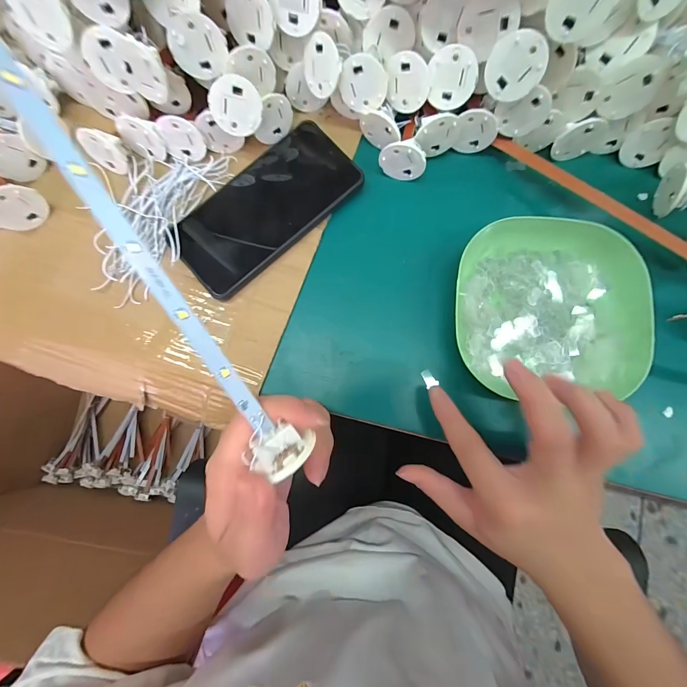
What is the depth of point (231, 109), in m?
0.248
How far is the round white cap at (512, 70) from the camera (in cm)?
22.8
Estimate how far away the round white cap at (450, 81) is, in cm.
24.5
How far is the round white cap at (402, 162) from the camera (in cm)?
27.4
